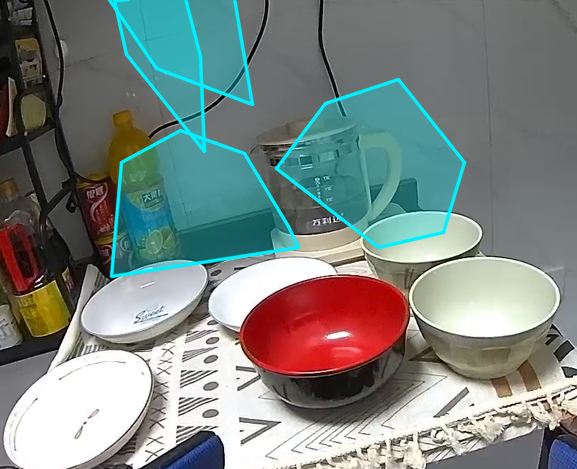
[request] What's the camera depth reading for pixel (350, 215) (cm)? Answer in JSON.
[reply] {"result_cm": 71.8}
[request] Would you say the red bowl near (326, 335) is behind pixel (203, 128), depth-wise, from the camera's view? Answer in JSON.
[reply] {"result": false}
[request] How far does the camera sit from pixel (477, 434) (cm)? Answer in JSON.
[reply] {"result_cm": 41.8}
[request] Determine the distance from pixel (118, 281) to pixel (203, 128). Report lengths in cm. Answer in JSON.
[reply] {"result_cm": 28.0}
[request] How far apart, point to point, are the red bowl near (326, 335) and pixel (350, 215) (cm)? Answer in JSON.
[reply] {"result_cm": 23.7}
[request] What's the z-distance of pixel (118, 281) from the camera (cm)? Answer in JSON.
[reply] {"result_cm": 76.1}
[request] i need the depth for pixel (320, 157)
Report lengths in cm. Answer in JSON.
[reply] {"result_cm": 68.1}
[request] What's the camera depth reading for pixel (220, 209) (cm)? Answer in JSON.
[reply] {"result_cm": 87.6}
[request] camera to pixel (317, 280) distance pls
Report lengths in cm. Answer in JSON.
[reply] {"result_cm": 53.9}
